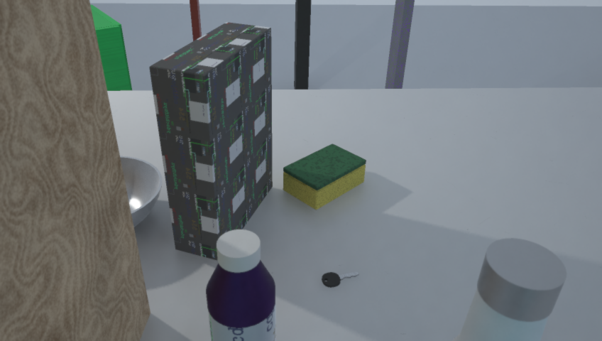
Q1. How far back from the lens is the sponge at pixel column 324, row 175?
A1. about 61.1cm

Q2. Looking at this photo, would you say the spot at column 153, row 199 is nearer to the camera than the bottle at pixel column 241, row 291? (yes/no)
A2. no

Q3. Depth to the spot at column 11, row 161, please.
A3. about 24.2cm

